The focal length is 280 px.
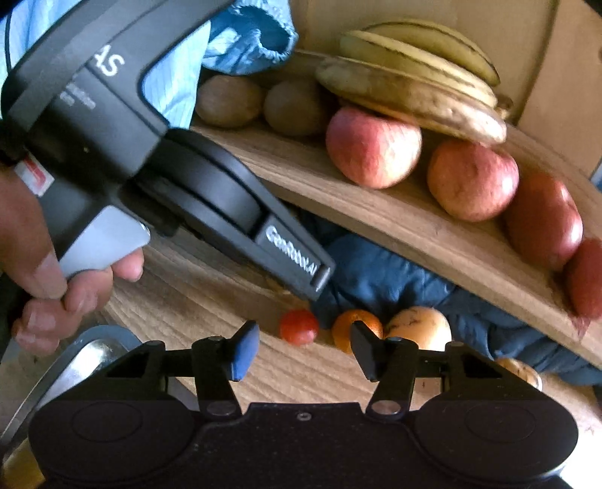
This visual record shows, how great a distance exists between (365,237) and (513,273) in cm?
11.1

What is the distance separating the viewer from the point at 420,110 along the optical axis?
12.8 cm

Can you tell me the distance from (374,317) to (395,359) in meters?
0.106

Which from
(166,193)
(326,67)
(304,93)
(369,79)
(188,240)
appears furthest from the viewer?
(188,240)

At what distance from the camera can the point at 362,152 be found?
0.518ft

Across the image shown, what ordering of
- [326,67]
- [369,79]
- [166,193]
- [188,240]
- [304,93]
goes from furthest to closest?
1. [188,240]
2. [304,93]
3. [326,67]
4. [369,79]
5. [166,193]

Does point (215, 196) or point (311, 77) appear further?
point (311, 77)

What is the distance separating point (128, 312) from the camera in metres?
0.183

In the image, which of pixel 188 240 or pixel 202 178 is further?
pixel 188 240

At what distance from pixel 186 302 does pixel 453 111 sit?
21.7 cm

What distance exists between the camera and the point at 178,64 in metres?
0.157

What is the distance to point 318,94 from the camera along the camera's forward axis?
0.191m

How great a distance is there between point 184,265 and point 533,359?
305 millimetres

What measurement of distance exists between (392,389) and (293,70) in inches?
9.45

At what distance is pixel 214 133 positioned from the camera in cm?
22.1

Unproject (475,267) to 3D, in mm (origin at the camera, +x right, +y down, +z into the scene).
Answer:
(111, 5, 157)

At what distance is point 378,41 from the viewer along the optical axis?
0.141 m

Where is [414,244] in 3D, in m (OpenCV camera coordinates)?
(0.068, -0.010, 0.165)

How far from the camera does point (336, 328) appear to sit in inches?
7.23

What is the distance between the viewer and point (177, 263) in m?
0.216

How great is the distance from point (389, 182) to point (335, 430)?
0.525 ft

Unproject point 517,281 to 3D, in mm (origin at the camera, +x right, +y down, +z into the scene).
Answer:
(147, 15, 153)

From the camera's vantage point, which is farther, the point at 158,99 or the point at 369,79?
the point at 158,99
